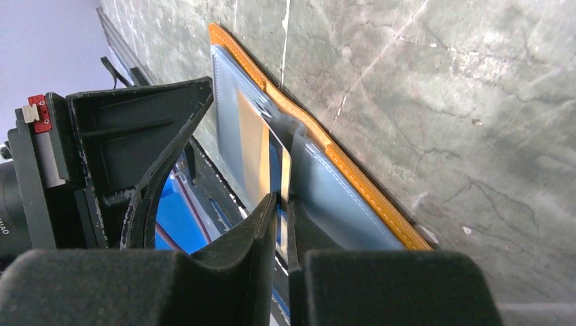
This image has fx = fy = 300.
The depth of pixel (x=98, y=26) is 54.1 centimeters.
In terms of distance to the camera, between pixel (x=106, y=108) and pixel (x=351, y=66) the larger belongs to pixel (x=106, y=108).
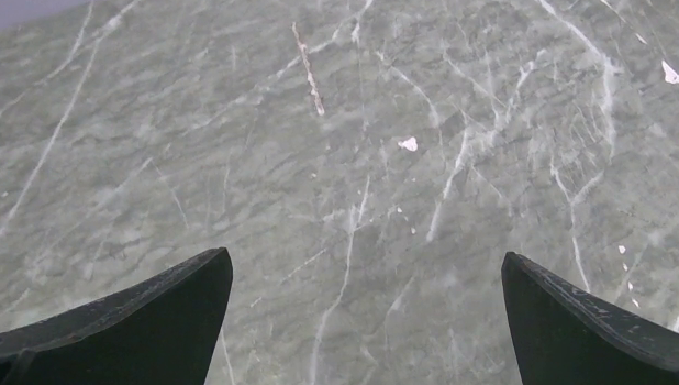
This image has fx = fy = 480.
The depth of pixel (x=319, y=211) is 28.5 centimeters.
In terms of distance to the camera, between pixel (x=206, y=156) and pixel (x=435, y=349) the larger belongs to pixel (x=206, y=156).
